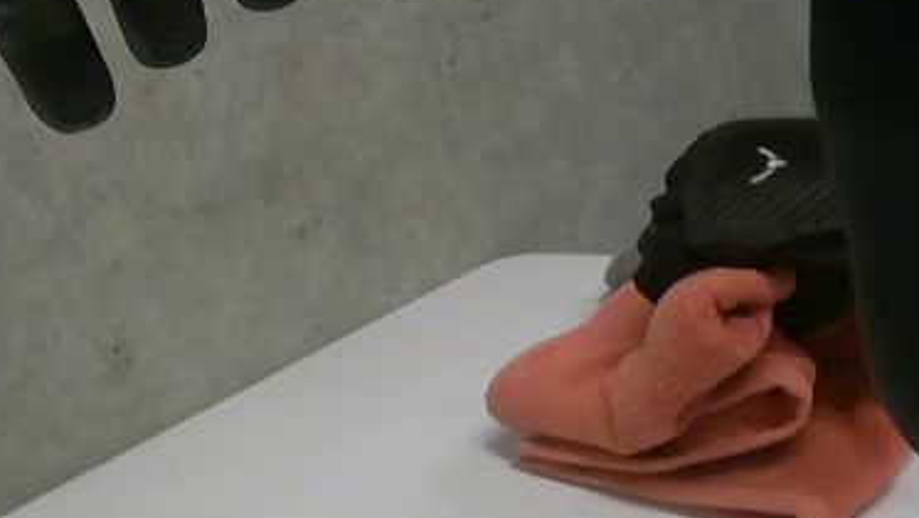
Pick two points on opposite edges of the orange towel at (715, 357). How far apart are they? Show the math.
True size ≈ 12.1 cm
Edge pixels: (673, 505), (740, 270)
Size in pixels = √((740 - 673)² + (505 - 270)²) = 244 px
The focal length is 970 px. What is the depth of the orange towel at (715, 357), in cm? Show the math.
Distance = focal length × true size / size in pixels = 970 × 12.1 / 244 = 48.1 cm
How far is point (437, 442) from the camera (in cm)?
62.6
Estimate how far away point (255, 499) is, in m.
0.615
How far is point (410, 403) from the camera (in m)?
0.704
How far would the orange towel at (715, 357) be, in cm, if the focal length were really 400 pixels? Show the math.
Distance = focal length × true size / size in pixels = 400 × 12.1 / 244 = 19.8 cm
